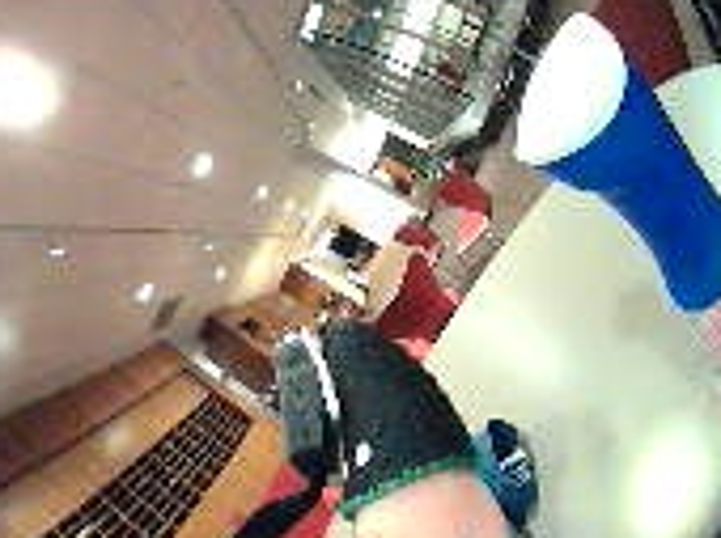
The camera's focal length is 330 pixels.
### does point (154, 129) exceed 4 ft in distance from the camera
Return JSON.
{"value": true}

### Work out how far point (91, 209) is from point (154, 129). In feet, please. Return JSON.
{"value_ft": 2.8}

### How far is point (91, 57) from me, looking through this camera? In feet, please. Return JSON.
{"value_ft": 4.2}

### Depth reading at point (40, 374)? In feet, please. Return JSON.
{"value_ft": 6.6}

### Estimate the real-world distance between point (44, 425) and point (91, 201). In feet, please. Return JSON.
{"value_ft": 7.8}

### How far from point (40, 374) is point (91, 57)? In feet, please. Return JSON.
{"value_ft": 9.5}

### Looking at this photo, what's the depth of point (91, 209)? In feet, please. Return JSON.
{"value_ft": 6.1}

